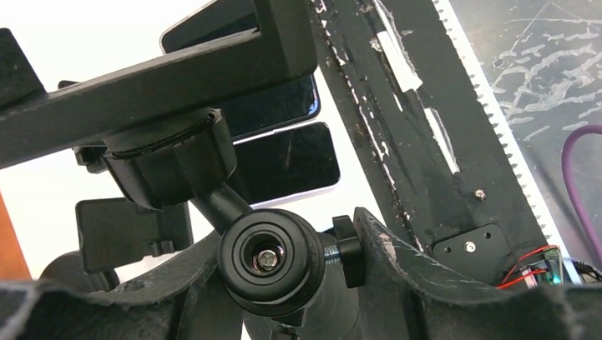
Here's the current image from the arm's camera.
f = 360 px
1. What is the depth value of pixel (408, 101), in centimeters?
37.3
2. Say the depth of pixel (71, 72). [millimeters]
461
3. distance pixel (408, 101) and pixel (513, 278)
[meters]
0.202
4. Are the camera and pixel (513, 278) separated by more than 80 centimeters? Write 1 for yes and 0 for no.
0
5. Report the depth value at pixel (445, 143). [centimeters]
36.2
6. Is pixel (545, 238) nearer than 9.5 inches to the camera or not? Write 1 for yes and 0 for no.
0
